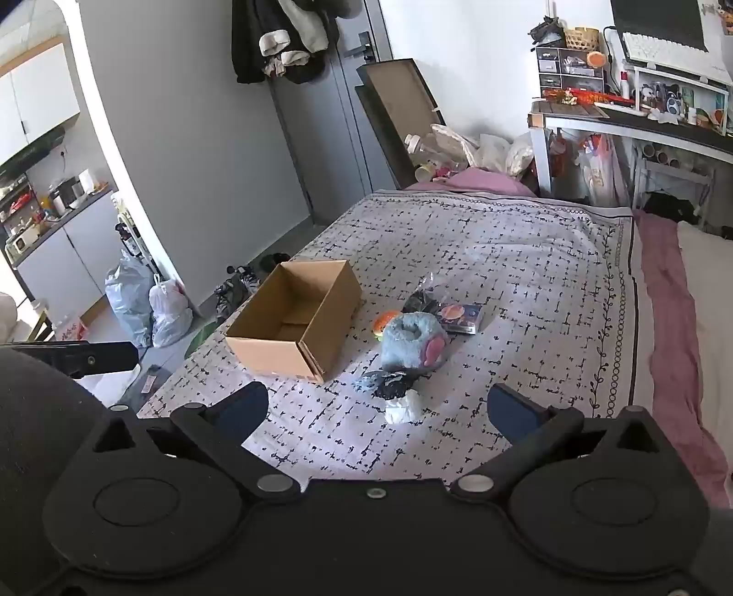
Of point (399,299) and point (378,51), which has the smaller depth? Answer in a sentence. Of point (399,299) and point (378,51), the lower depth value goes to point (399,299).
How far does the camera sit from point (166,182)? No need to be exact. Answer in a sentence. Seen from the camera, point (166,182) lies at a depth of 45 inches.
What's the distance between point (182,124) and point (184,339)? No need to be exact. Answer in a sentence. Taking depth into account, point (182,124) and point (184,339) are 39 inches apart.
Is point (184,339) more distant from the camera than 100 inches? no
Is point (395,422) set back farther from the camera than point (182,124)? no
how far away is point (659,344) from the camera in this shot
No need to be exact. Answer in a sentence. From the look of it, point (659,344) is 15 inches from the camera.
